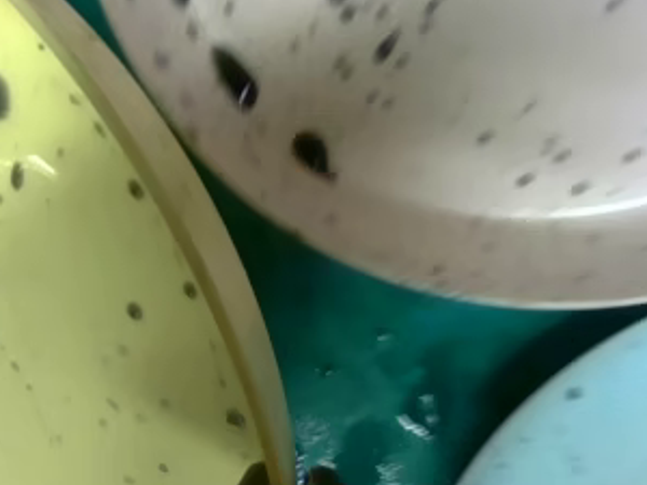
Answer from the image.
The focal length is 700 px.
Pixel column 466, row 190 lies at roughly 15.7 centimetres from the camera.
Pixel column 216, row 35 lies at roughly 15.4 centimetres from the camera.
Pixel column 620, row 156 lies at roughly 15.0 centimetres from the camera.
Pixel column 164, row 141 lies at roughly 9.1 centimetres from the camera.
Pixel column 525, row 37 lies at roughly 14.5 centimetres from the camera.
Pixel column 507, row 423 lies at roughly 16.5 centimetres from the camera.
